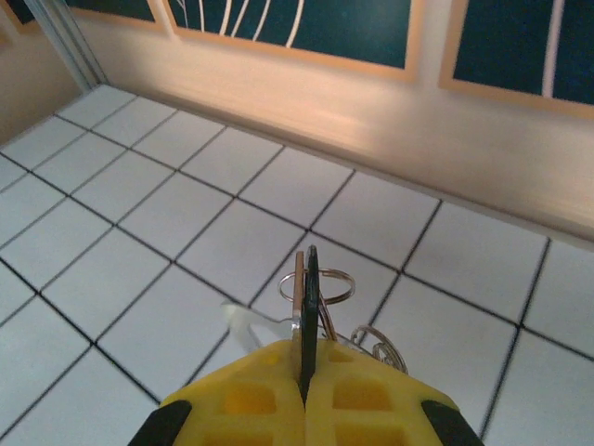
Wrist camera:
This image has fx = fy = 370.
**Question:** Where along the depth axis is the keys at pixel (309, 283), counting from the camera?
**Answer:** Around 7.3 centimeters.

**Question:** Camera-to-surface at (164, 328) range?
**Answer:** That's 32.6 centimeters.

**Question:** Give me the depth of the surface at (45, 138).
**Answer:** The camera is 55.3 centimeters from the surface at (45, 138).

**Question:** Could you tell me how far apart the surface at (275, 213) and the surface at (164, 328) really are?
**Answer:** Approximately 15.7 centimeters.

